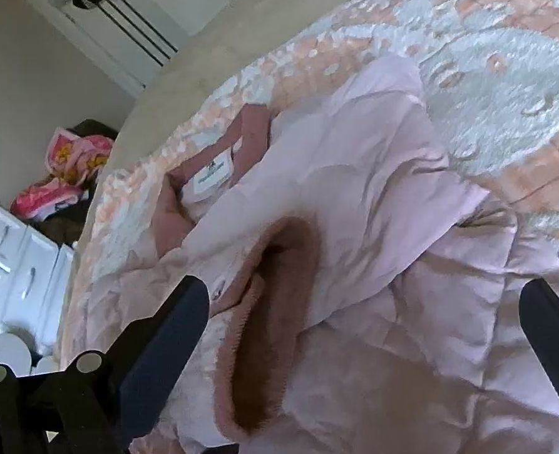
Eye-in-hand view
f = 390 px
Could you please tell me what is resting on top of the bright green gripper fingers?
Nothing; the gripper fingers are black, not green.
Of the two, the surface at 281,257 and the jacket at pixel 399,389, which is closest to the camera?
jacket at pixel 399,389
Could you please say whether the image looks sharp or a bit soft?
It looks a bit soft.
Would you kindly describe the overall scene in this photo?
A pale pink garment with a darker reddish-brown collar and cuff lies rumpled on a quilted pink cover over a patterned cloth. Dark gripper fingers reach in from the lower left and the right edge. In the background on the left there is a bundle of pink and red fabric near some white objects.
